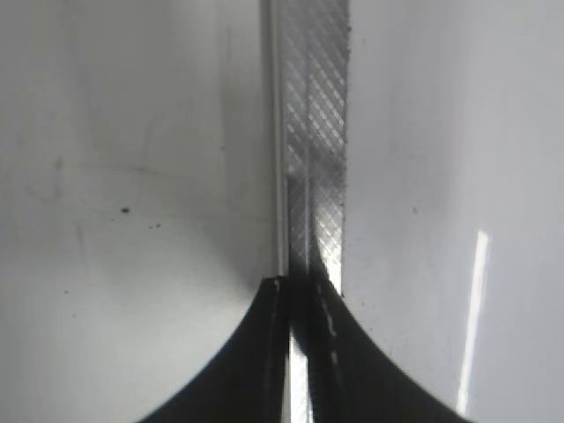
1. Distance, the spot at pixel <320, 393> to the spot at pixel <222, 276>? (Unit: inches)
Best guess: 1.9 inches.
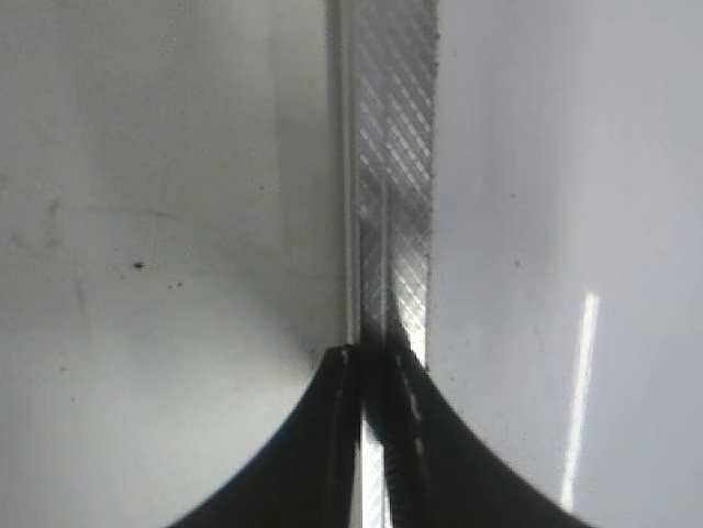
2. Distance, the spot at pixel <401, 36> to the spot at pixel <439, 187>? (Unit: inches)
Best guess: 1.2 inches.
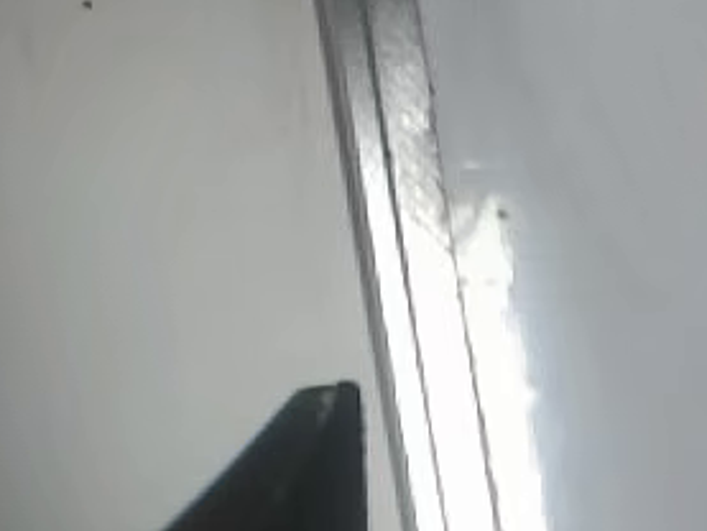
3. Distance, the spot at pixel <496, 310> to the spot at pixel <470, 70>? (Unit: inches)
Best guess: 2.1 inches.
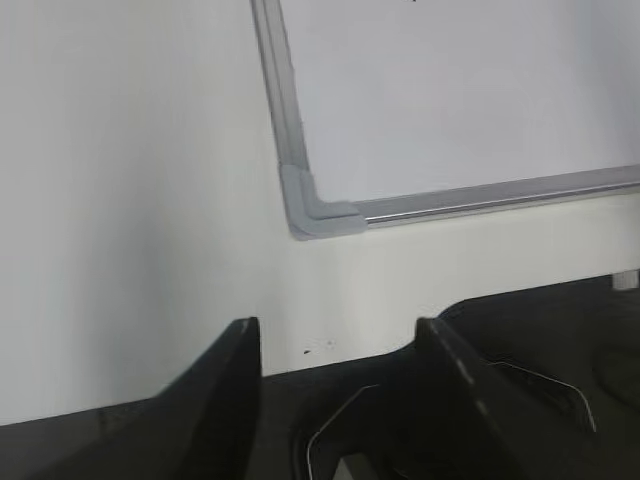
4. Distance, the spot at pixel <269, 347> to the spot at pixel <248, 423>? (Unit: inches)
Best guess: 8.2 inches.
